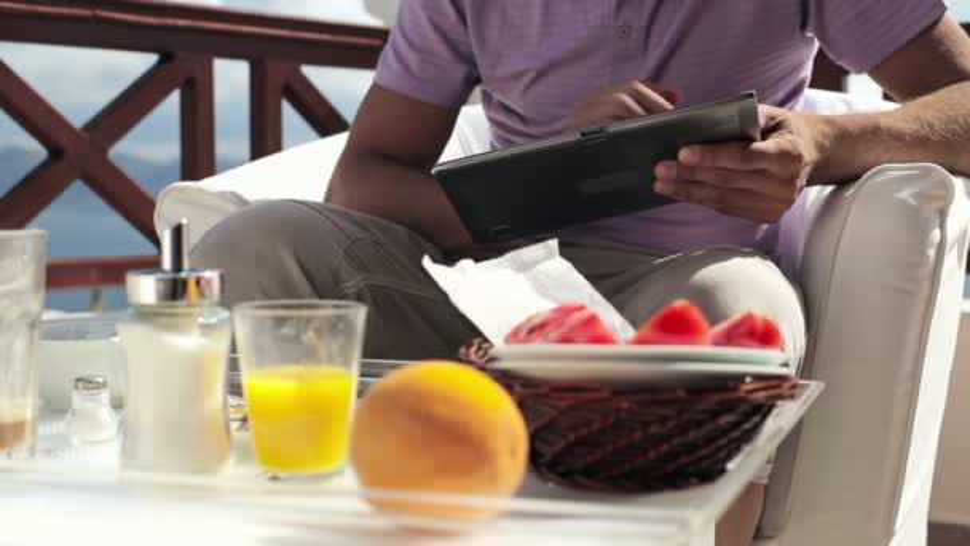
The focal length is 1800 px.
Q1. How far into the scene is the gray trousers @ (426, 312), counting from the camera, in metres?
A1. 1.7 m

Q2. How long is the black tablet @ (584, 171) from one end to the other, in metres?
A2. 0.3 m

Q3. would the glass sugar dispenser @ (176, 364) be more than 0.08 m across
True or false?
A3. false

